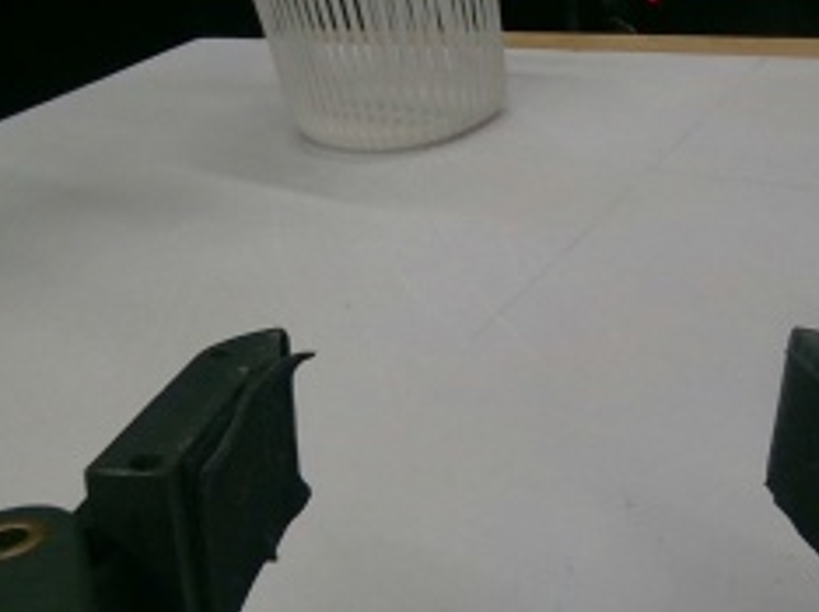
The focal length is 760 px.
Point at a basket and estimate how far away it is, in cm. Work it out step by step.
Pixel: (390, 47)
Opposite edges: (271, 47), (502, 47)
Size in the image = 502 − 271 = 231 px
Actual size ≈ 11.7 cm
Depth = focal length × actual size / size in the image = 760 × 11.7 / 231 = 38.5 cm
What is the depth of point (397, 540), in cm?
18.7
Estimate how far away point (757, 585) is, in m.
0.161
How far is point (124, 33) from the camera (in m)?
0.834
